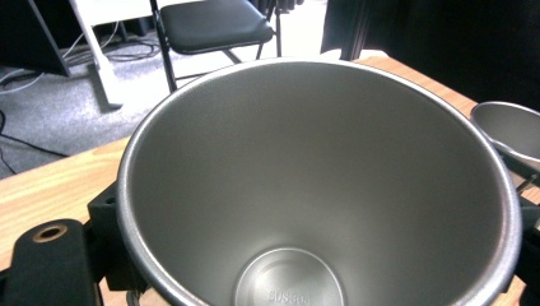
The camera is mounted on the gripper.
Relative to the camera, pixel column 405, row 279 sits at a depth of 78 mm.
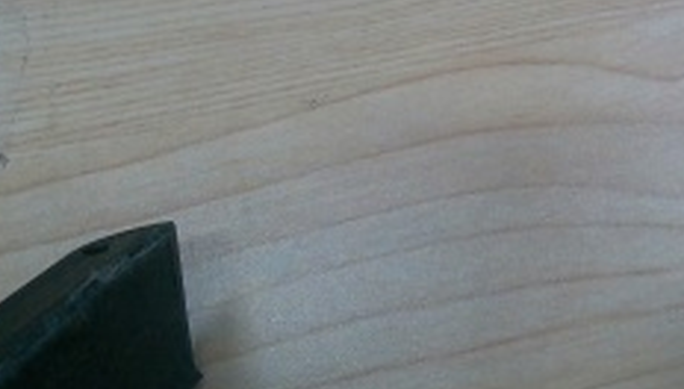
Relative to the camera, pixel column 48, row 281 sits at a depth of 76 mm.
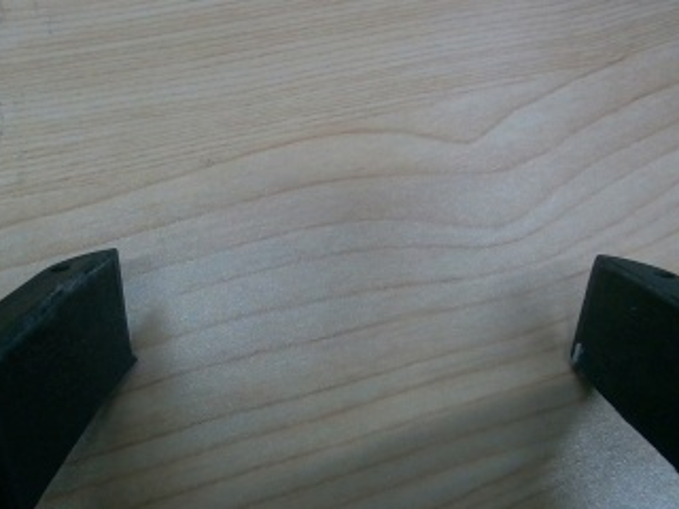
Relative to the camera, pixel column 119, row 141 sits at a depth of 115 mm.
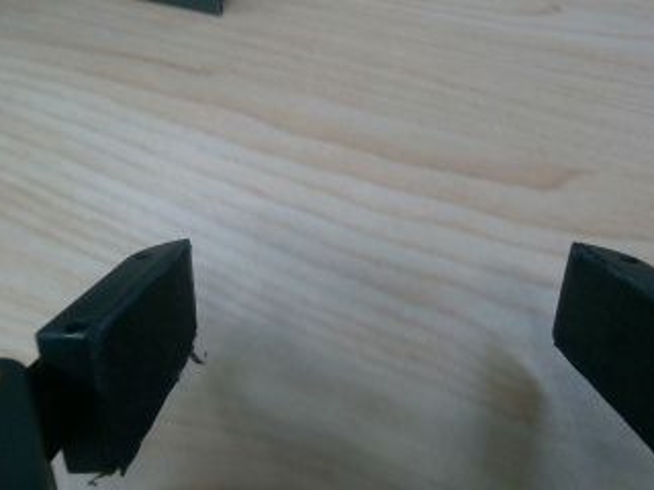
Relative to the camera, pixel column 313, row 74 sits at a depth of 167 mm.
